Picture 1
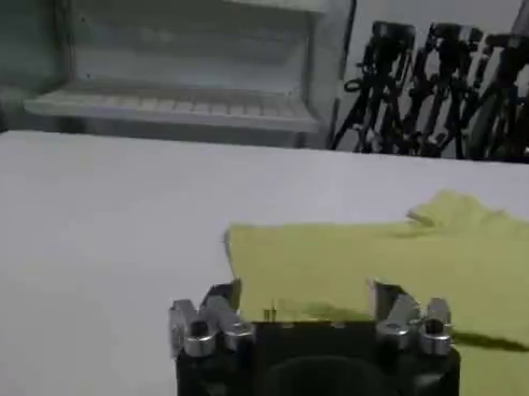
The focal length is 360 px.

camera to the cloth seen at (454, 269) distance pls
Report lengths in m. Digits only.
0.41
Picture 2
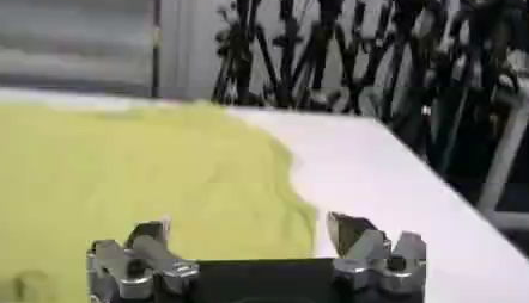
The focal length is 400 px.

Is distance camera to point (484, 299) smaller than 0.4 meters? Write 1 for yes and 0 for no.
1
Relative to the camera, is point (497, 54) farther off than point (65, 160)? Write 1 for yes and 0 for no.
1
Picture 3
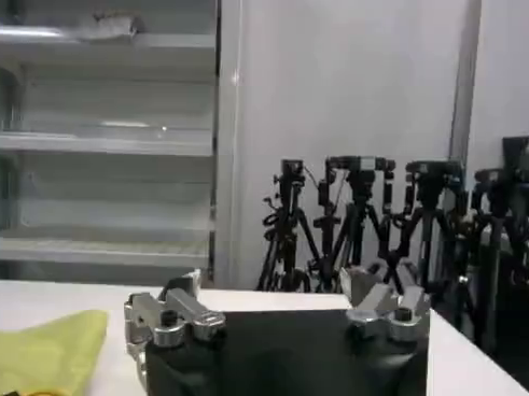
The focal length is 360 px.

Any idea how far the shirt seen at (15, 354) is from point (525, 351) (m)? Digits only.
1.58
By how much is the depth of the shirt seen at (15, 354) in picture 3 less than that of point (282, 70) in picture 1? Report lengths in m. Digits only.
1.04
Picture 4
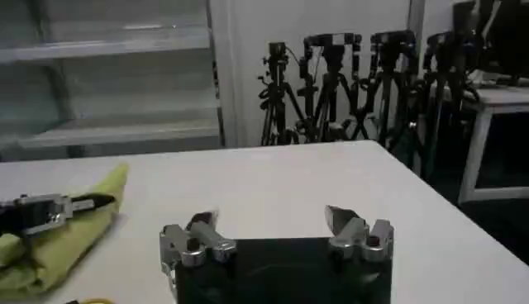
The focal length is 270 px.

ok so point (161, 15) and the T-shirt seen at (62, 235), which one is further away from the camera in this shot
point (161, 15)
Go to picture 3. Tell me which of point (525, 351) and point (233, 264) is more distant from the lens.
point (233, 264)
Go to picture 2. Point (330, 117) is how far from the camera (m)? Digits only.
0.59
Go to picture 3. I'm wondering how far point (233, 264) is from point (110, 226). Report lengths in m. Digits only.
0.58
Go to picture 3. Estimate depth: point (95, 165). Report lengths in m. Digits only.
1.51
